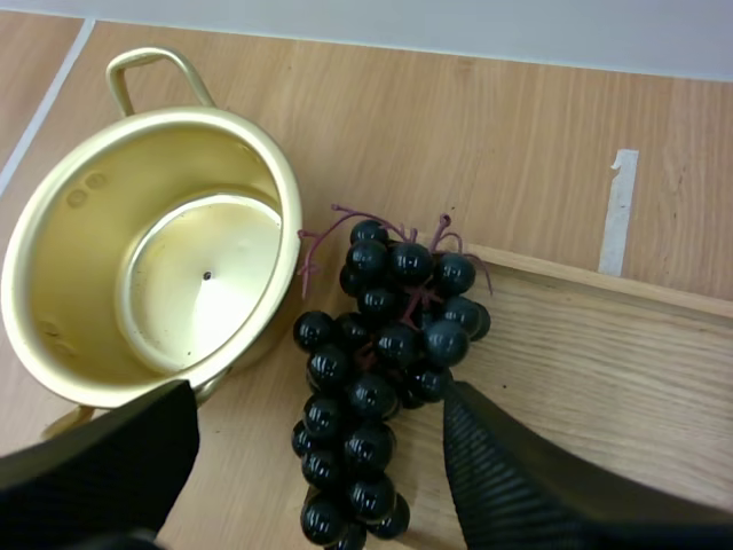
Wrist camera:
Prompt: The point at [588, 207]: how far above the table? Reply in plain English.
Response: It's 0 millimetres up.

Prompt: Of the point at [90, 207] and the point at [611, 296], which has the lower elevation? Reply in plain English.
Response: It's the point at [611, 296].

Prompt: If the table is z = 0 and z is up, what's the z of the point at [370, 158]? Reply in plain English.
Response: Its height is 0 millimetres.

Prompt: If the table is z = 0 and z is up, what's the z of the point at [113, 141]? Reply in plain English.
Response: It's 67 millimetres up.

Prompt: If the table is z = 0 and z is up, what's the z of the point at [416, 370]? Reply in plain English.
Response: It's 48 millimetres up.

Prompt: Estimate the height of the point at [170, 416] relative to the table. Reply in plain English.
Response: It's 157 millimetres up.

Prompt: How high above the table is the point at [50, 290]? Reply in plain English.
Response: It's 54 millimetres up.

